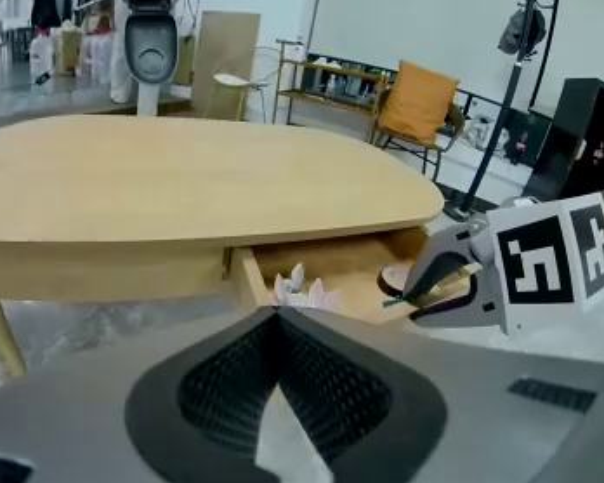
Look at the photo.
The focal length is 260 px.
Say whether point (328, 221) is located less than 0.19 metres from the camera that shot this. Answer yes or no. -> No.
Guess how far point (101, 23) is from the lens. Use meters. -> 1.683 metres.
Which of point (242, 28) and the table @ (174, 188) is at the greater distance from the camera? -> Point (242, 28).
